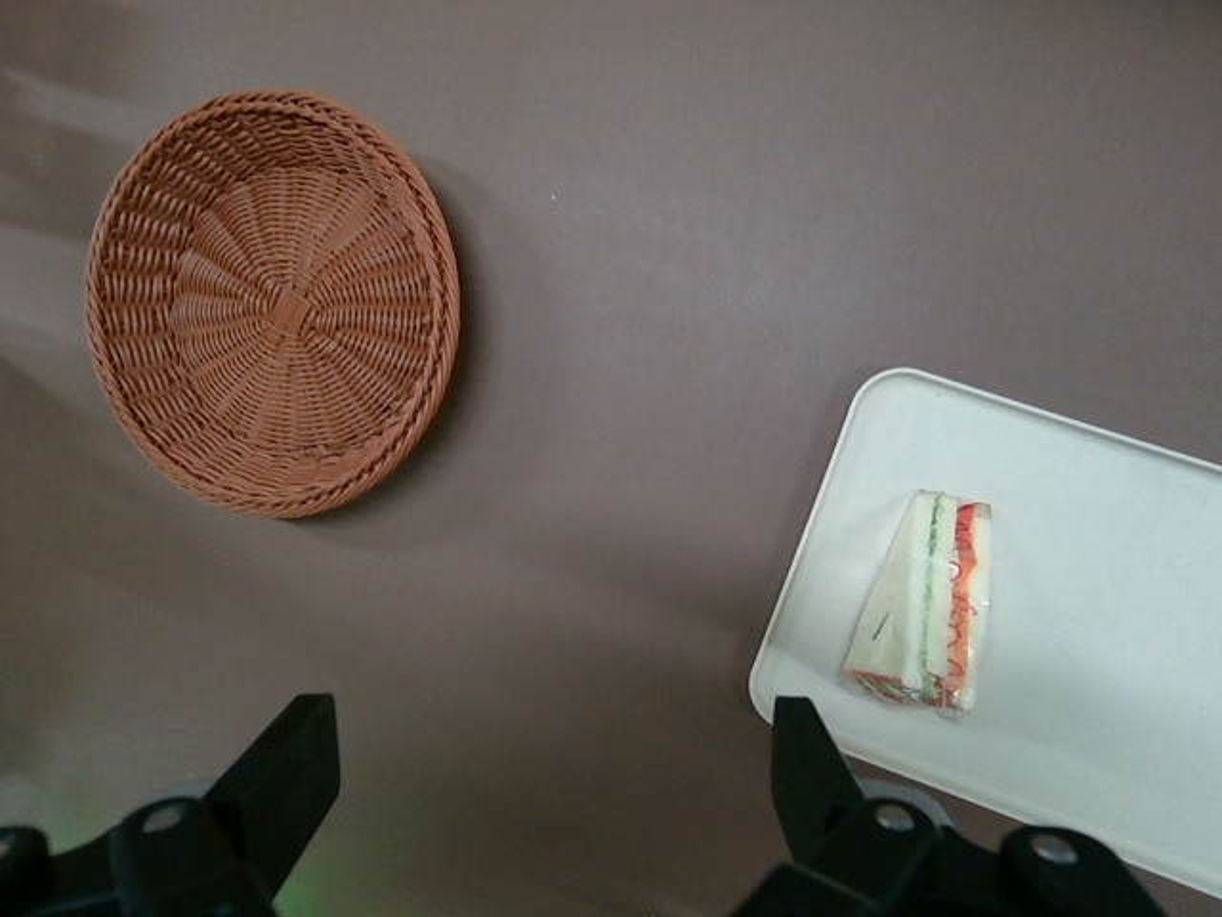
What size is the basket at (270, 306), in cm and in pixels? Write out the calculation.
Real size ≈ 29.0 cm
Edges: (273, 92), (273, 516)
Size in pixels = 516 − 92 = 424 px
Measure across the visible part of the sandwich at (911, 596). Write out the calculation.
Real size ≈ 7.6 cm
Edges: (869, 589), (985, 609)
Size in pixels = √((985 − 869)² + (609 − 589)²) = 118 px
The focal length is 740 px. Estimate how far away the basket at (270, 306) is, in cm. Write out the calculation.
Distance = focal length × real size / size in pixels = 740 × 29.0 / 424 = 50.6 cm
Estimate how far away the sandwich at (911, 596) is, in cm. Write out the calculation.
Distance = focal length × real size / size in pixels = 740 × 7.6 / 118 = 47.7 cm
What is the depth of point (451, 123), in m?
0.532
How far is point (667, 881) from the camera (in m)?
0.553
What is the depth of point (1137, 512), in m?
0.473
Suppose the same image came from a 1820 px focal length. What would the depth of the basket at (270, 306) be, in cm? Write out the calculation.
Distance = focal length × real size / size in pixels = 1820 × 29.0 / 424 = 124.5 cm
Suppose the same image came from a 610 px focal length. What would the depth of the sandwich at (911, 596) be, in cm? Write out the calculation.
Distance = focal length × real size / size in pixels = 610 × 7.6 / 118 = 39.3 cm
